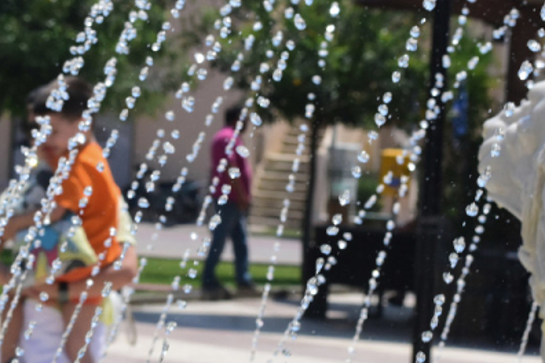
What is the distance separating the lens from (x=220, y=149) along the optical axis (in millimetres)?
17556

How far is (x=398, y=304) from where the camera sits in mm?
17977

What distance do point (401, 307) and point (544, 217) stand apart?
50.7ft

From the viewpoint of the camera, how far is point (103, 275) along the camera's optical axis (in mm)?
6228

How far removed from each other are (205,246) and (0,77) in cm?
447

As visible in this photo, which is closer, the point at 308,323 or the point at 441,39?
the point at 441,39

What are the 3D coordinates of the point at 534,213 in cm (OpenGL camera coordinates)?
(50, -6, -324)

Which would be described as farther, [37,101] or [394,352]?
[394,352]

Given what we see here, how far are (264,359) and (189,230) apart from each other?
69.3ft

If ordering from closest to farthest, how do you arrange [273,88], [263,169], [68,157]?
[68,157]
[273,88]
[263,169]

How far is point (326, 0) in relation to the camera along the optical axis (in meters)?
24.2

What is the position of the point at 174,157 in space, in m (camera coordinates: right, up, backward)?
(-2.46, 0.60, -42.56)

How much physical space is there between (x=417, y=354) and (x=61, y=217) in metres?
1.44

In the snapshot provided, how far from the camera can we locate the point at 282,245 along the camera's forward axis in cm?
3062

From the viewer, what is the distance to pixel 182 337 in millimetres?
13918

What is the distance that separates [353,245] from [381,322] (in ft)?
2.75

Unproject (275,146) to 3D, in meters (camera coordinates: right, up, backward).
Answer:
(0.09, 0.87, -42.54)

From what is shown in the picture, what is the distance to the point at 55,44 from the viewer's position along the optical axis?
21.0 meters

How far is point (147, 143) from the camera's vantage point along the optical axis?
42.1 metres

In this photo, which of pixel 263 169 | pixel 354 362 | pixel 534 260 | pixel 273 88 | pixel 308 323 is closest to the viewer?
pixel 534 260

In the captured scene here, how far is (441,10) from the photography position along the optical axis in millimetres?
6481

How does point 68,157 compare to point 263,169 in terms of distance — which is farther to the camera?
point 263,169

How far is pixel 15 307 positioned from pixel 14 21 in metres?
15.1
